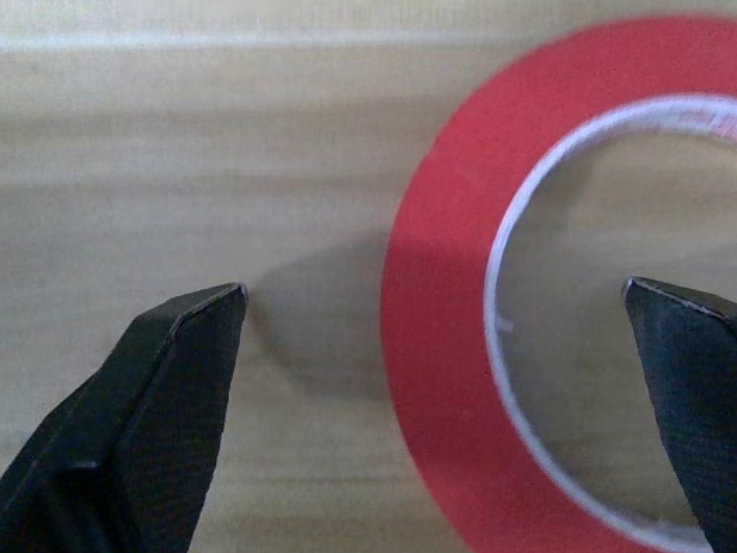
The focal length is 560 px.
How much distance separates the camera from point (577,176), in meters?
0.110 m
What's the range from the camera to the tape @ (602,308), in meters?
0.107 m
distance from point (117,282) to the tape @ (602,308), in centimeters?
9.5 cm
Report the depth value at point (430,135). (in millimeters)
112 mm
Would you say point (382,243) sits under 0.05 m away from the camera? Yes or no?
No
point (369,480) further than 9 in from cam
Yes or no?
No
